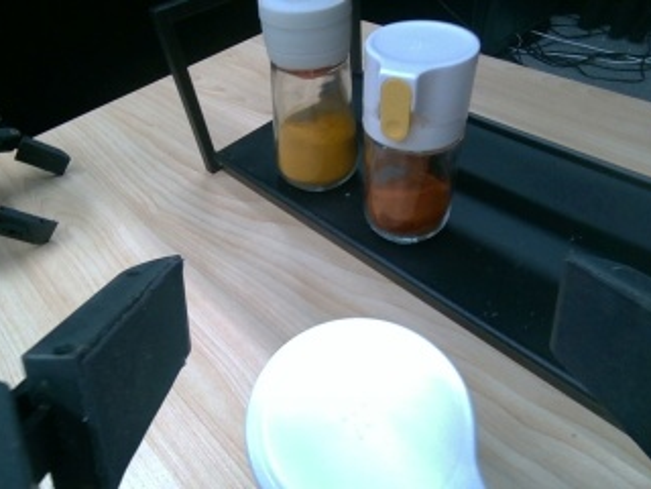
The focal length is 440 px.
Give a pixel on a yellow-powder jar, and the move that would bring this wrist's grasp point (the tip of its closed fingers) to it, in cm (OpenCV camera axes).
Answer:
(310, 92), offset (-2.0, -10.9, 17.9)

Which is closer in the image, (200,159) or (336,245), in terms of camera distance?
(336,245)

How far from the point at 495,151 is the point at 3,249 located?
41.4 cm

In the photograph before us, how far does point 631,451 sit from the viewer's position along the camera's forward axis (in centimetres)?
21.9

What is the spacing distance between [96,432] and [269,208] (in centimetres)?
30.8

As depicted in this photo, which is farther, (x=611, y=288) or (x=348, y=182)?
(x=348, y=182)

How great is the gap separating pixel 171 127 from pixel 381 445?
0.432m

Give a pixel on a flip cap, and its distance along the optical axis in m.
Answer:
(418, 131), 0.234 m

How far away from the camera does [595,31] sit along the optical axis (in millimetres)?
1916

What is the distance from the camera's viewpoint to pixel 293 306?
0.296 meters

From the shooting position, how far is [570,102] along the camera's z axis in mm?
441

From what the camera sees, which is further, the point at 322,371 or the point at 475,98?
the point at 475,98

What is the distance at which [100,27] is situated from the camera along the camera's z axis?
1.016 m

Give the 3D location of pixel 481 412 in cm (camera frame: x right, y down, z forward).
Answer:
(8.5, 9.1, 23.9)

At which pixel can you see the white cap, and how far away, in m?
(361, 406), 0.115 m

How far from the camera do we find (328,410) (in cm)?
11.5

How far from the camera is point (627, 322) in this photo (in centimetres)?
7.6

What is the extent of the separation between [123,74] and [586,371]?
1.255 m

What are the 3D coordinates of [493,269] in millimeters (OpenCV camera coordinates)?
(109, 17, 287)

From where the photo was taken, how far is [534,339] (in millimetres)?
250
